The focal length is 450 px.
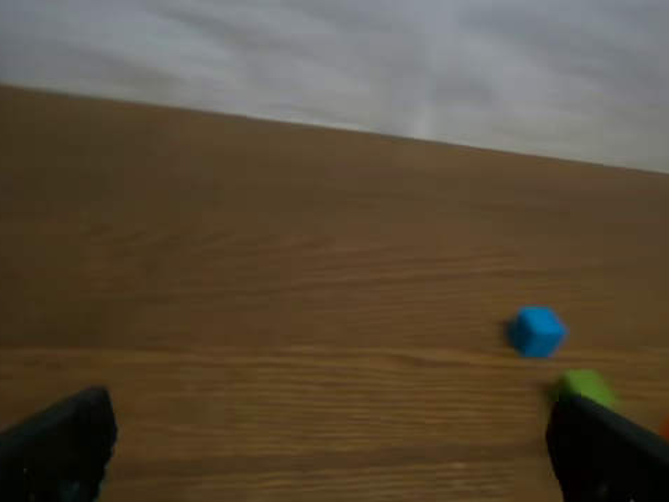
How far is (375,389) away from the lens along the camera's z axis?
0.940 feet

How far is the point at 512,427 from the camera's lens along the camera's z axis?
0.285 metres

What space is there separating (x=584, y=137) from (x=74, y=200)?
0.693m

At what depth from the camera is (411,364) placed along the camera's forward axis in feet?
1.018

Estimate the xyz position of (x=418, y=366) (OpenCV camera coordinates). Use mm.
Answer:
(58, 79, 310)

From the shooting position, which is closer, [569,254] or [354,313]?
[354,313]

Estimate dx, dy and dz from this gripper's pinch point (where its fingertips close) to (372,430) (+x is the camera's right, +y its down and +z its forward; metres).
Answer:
(0.024, 0.069, 0.167)

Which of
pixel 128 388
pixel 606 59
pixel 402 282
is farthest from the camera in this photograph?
pixel 606 59

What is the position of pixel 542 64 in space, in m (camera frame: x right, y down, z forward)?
(0.280, -0.250, 0.609)

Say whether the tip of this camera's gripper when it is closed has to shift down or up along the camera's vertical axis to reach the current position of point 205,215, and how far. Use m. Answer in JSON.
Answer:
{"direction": "up", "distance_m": 0.067}

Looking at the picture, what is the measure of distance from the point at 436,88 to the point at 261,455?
20.53 inches

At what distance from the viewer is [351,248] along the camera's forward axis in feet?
1.317

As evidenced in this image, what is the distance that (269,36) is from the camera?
53.1 cm

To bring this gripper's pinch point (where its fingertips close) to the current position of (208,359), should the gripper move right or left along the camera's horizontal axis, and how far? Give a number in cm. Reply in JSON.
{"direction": "left", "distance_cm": 7.6}

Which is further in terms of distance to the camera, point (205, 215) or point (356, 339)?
point (205, 215)

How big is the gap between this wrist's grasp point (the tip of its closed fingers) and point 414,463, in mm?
182

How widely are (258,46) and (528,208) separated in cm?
37.6

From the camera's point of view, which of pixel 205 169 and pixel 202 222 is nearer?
pixel 202 222

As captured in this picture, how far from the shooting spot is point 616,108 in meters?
0.671

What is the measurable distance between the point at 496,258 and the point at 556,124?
347 millimetres

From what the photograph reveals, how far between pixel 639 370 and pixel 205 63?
0.537 meters

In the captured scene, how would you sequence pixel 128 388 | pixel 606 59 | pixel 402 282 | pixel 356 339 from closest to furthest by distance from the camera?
pixel 128 388, pixel 356 339, pixel 402 282, pixel 606 59

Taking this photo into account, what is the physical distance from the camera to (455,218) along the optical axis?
0.486 metres

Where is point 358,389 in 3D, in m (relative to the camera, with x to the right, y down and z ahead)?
(0.015, 0.087, 0.284)

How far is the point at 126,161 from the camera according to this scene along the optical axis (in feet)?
1.434

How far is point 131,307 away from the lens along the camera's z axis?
29.7cm

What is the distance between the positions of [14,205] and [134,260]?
0.115 metres
